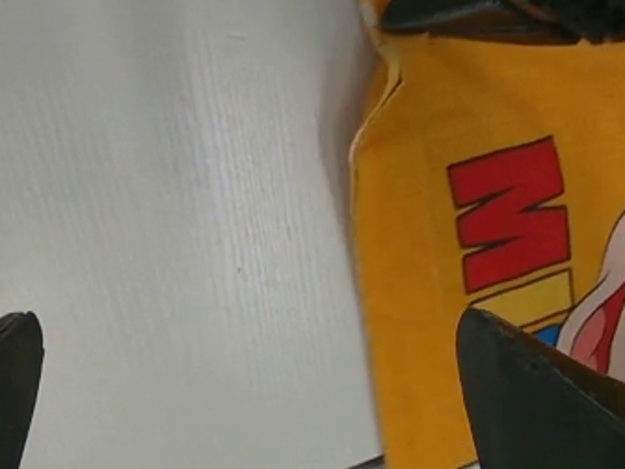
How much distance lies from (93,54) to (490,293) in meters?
0.250

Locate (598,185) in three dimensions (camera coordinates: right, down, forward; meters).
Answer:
(0.165, -0.029, 0.440)

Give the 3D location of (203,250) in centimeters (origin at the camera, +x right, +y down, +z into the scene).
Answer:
(-5.2, 0.7, 34.1)

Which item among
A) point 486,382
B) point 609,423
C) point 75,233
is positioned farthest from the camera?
point 75,233

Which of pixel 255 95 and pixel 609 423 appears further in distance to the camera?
pixel 255 95

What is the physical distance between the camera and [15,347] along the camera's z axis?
0.130m

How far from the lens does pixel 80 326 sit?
0.318 meters

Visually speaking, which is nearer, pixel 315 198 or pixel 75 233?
pixel 75 233

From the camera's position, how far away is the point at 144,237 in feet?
1.070

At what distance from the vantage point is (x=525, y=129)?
411mm

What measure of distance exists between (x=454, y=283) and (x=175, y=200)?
165 mm

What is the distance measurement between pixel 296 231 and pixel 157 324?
8.2 cm

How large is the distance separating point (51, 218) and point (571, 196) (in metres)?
0.291

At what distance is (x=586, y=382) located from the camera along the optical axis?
0.106m

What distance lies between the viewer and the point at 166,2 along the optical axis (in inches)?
12.31

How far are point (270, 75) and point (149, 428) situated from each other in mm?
178

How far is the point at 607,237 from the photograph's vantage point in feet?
1.477

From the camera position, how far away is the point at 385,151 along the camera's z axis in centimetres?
37.4

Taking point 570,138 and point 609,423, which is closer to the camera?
point 609,423

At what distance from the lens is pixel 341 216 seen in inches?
14.68

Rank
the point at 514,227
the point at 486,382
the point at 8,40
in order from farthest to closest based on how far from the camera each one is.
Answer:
the point at 514,227 → the point at 8,40 → the point at 486,382

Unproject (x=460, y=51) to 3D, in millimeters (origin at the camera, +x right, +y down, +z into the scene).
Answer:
(75, -94, 381)

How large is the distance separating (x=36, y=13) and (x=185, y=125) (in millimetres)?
78
